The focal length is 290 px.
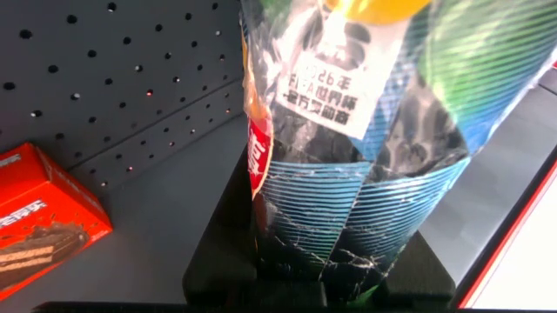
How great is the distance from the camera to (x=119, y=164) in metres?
0.267

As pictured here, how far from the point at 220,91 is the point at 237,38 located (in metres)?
0.057

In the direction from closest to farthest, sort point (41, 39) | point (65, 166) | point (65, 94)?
point (41, 39) → point (65, 94) → point (65, 166)

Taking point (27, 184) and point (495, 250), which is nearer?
point (27, 184)

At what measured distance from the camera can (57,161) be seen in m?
0.223

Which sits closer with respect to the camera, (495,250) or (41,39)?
(41,39)

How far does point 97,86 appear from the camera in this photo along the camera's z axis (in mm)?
204

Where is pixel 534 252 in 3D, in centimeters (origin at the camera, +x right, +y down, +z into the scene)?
(27.6, 9.9, 30.2)

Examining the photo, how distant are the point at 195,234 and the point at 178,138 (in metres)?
0.101

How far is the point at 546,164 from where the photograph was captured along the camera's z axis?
0.363 m

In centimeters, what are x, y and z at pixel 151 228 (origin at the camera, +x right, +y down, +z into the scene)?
(-11.9, 6.4, 26.7)

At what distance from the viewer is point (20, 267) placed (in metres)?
0.216

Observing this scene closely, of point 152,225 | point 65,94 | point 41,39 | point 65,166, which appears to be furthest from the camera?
point 152,225

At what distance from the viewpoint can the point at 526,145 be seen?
377 millimetres

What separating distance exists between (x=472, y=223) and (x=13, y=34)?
1.344 feet

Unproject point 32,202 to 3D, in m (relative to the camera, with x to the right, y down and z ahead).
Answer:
(-0.160, 0.027, 0.184)

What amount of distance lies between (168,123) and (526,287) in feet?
1.289

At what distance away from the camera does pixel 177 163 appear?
304mm

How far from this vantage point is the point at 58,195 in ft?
0.634

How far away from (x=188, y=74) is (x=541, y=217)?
0.416m

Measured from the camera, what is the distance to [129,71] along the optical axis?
0.214 meters

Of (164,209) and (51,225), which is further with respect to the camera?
(164,209)

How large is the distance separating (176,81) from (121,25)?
2.62 inches
